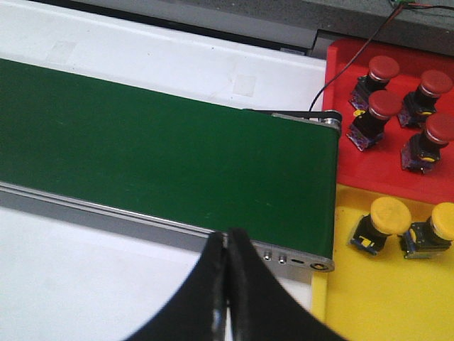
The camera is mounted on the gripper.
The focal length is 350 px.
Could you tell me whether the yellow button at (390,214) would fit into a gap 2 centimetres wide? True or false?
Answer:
false
